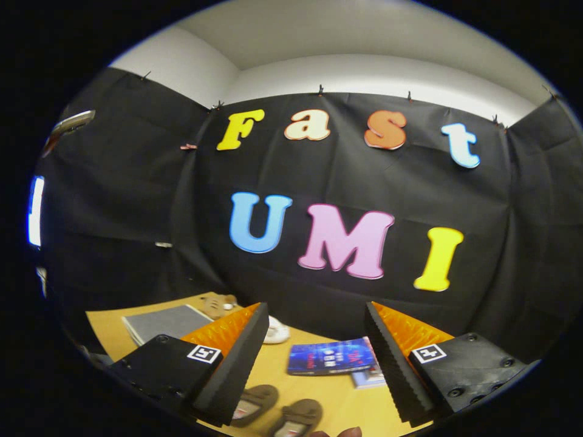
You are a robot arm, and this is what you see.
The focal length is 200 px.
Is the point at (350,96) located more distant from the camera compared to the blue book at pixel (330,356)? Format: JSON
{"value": true}
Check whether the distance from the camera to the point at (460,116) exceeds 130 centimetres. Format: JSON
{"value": false}
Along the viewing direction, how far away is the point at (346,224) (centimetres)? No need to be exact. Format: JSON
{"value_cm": 81}
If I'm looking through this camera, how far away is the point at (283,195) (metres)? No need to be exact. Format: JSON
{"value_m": 0.94}
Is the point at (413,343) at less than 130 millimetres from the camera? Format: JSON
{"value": true}
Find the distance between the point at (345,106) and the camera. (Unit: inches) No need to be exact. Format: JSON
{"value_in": 34}
